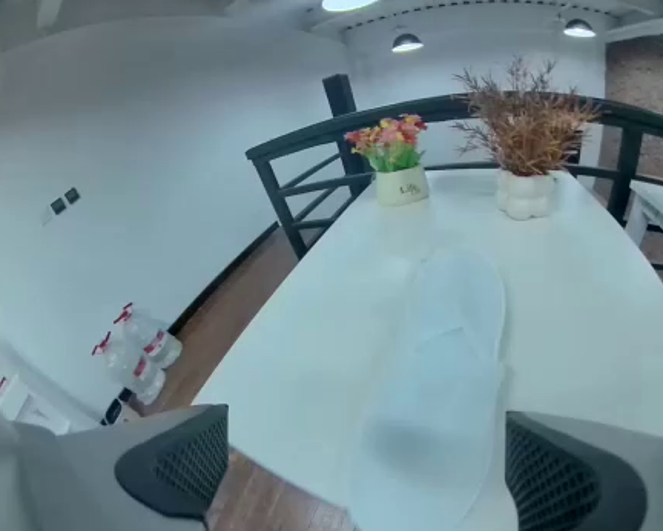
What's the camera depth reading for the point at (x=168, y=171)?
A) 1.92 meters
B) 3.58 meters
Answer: A)
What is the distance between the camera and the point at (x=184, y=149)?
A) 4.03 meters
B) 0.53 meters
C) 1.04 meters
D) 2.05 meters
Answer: D)
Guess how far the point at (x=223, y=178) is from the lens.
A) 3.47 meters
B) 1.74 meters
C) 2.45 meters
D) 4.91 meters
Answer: C)
